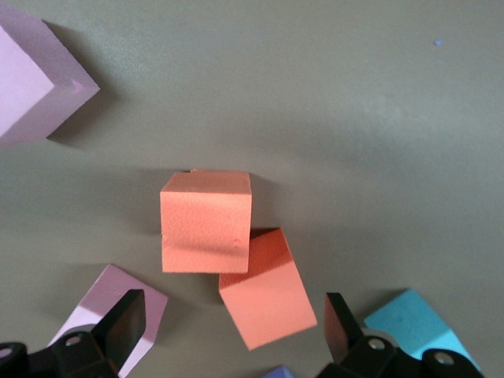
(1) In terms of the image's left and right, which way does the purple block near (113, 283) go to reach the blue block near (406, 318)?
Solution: Right
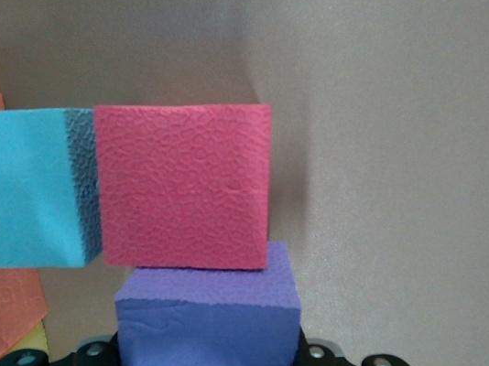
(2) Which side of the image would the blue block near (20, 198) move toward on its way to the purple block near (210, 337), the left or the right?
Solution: Right
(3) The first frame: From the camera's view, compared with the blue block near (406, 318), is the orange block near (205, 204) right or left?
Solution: Left
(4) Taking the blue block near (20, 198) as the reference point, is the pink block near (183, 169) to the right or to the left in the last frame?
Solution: Right
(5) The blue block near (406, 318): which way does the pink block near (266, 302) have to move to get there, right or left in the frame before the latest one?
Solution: Right
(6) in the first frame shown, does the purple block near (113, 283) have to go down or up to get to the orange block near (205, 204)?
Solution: Up
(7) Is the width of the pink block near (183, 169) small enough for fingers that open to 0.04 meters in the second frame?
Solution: No
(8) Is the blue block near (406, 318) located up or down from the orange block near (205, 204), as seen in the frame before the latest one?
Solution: Down
